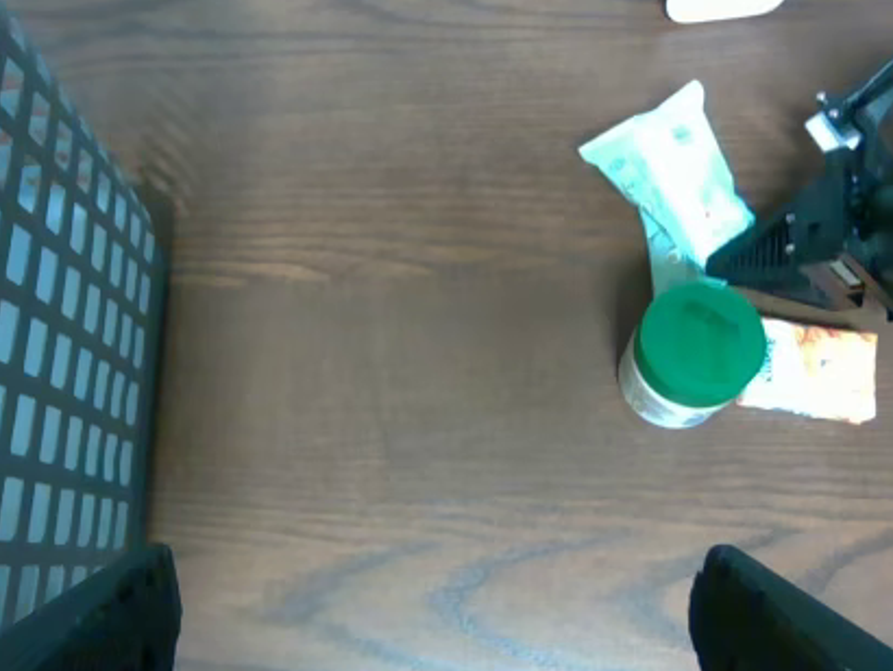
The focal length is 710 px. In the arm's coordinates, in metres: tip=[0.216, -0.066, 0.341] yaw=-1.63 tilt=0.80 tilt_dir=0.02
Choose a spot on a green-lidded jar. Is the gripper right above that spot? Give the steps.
Green-lidded jar: at (698, 345)
Spot straight below the gripper: (474, 587)
Gap right in the image ≈ 0.120 m
Gap up in the image ≈ 0.119 m
Image right, in the arm's axes = (cos(yaw), sin(yaw)) = (cos(-1.63), sin(-1.63)) = (-0.059, -0.998)
Image up, in the arm's axes = (-sin(yaw), cos(yaw)) = (0.998, -0.059)
Move = gap right × image right + gap up × image up = 0.120 × (-0.059, -0.998) + 0.119 × (0.998, -0.059) = (0.112, -0.127) m
Goal = tip + move = (0.216, -0.066) + (0.112, -0.127) = (0.328, -0.193) m
Length of the move = √(0.112² + (-0.127)²) = 0.169 m
Lined up (within 0.02 m)? 0.169 ≥ 0.02, so no
